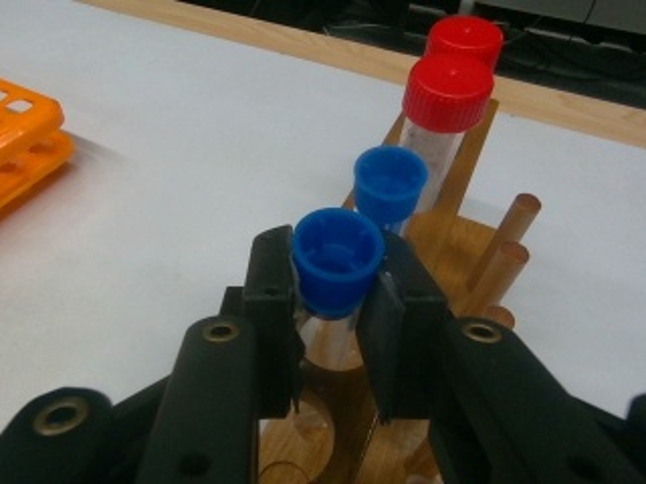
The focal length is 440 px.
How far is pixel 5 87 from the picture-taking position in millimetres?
248

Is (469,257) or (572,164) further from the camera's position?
(572,164)

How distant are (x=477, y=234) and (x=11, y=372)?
0.233 metres

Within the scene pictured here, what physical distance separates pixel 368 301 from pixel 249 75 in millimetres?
323

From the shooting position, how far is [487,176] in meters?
0.294

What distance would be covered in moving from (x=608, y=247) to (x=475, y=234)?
3.33 inches

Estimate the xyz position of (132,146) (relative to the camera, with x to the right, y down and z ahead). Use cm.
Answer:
(-13.3, -6.7, 29.5)

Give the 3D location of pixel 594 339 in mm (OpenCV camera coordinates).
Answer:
(127, 46, 219)

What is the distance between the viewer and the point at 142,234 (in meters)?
0.242

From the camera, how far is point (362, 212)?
8.8 cm

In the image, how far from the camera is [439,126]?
114 millimetres

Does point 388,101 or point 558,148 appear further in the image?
point 388,101

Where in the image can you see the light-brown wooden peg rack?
[451, 243]

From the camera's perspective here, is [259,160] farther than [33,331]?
Yes

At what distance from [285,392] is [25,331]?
7.05 inches

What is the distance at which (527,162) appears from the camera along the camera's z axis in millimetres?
306

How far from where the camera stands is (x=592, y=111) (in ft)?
1.288

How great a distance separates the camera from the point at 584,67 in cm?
170.9
